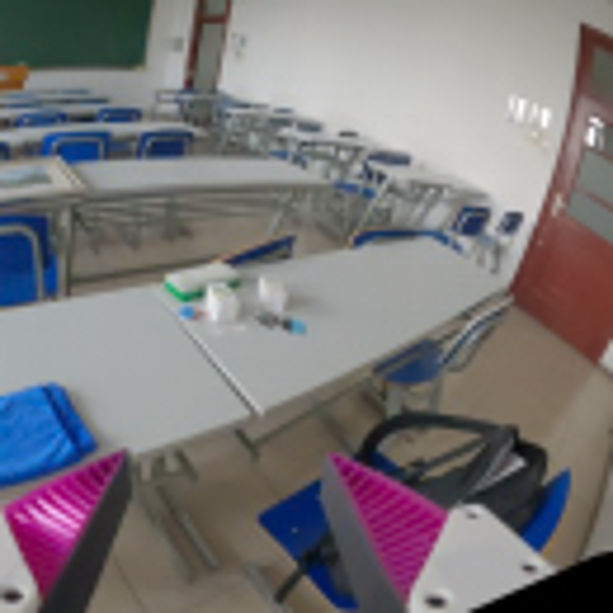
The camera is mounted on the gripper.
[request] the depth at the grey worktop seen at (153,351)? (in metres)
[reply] Around 0.67 metres.
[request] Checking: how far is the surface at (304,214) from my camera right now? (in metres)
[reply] Around 4.06 metres.
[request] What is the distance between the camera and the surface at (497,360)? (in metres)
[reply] Around 2.76 metres.
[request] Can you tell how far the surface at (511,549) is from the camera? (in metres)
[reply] Around 0.08 metres.
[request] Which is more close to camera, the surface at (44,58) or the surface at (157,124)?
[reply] The surface at (157,124).
